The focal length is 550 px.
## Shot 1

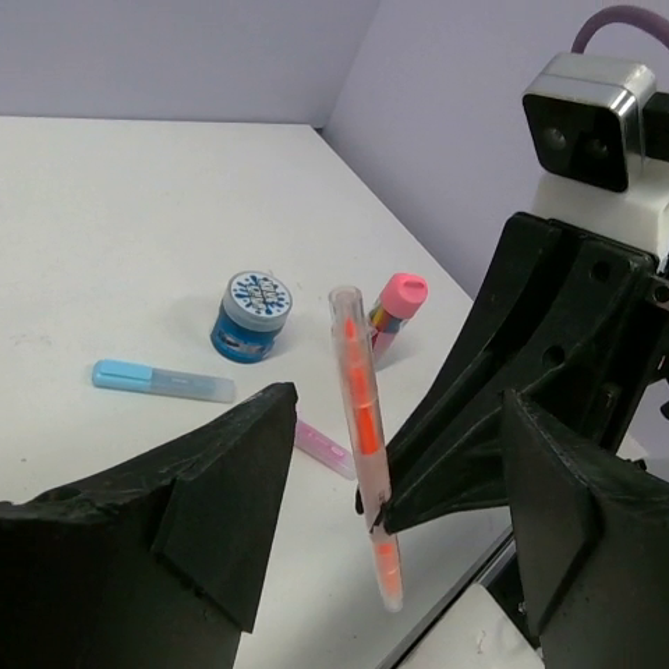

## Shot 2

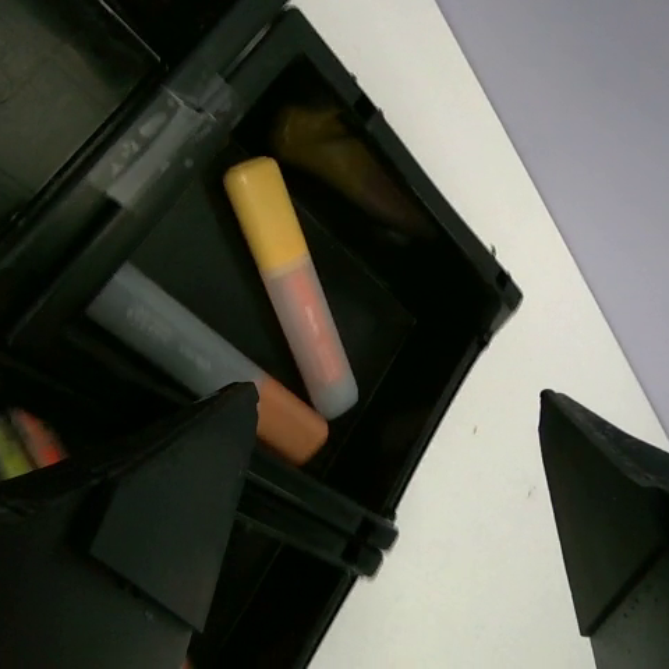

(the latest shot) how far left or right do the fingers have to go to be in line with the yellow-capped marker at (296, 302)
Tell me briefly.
2 inches to the left, approximately.

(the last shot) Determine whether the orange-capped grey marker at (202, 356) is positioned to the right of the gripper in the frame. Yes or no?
no

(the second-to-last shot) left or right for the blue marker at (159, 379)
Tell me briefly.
Left, I think.

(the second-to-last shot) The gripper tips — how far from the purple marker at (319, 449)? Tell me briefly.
About 15 inches straight-line.

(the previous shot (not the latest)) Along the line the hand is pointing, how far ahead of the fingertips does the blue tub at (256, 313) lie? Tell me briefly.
Approximately 10 inches.

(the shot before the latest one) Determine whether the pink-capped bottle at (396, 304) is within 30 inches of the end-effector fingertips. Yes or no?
yes

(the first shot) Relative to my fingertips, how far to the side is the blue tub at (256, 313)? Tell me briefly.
About 6 inches to the left, I think.

